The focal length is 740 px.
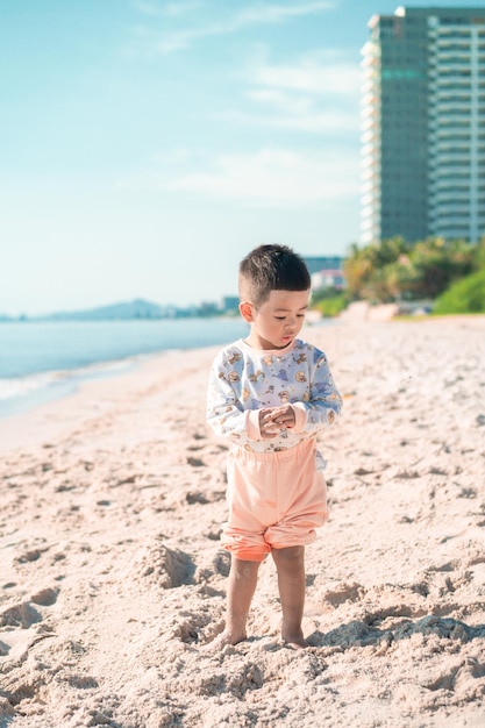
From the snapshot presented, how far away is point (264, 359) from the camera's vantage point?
2.53 meters

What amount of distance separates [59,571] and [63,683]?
1079mm

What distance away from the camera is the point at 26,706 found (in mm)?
2248

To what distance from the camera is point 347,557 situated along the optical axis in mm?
3285

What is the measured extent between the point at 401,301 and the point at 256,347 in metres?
52.1

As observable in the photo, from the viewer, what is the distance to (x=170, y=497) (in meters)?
4.44

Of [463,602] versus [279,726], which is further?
[463,602]

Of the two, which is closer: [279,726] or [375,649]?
[279,726]

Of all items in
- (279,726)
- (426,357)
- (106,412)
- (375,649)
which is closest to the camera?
(279,726)

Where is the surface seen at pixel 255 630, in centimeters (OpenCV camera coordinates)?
(5, 97, 270)

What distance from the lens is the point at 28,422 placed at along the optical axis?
936cm

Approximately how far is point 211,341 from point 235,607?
36750mm

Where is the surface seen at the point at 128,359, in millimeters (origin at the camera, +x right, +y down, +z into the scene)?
(-3736, -133, 24266)

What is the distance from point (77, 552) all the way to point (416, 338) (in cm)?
1559

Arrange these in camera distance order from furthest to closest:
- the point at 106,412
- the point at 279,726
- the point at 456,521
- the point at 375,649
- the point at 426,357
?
the point at 426,357 > the point at 106,412 > the point at 456,521 > the point at 375,649 > the point at 279,726

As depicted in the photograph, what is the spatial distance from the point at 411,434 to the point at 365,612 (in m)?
3.12

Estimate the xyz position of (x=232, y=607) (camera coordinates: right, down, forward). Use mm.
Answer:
(-36, 844, 2564)

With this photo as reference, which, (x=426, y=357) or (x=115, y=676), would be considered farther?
(x=426, y=357)

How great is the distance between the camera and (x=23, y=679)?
2379 mm

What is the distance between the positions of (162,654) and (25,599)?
0.87 meters

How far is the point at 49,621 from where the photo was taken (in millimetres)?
2859

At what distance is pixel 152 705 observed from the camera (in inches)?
83.4

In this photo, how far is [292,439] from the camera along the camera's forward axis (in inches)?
97.6
